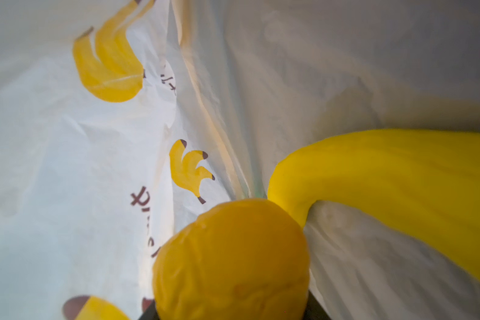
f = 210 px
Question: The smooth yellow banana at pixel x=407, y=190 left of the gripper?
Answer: nope

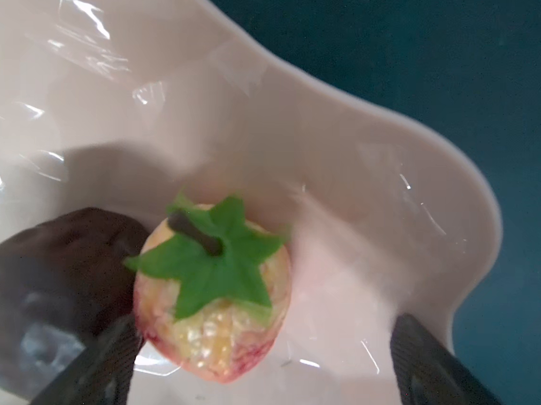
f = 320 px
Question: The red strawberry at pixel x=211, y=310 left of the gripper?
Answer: yep

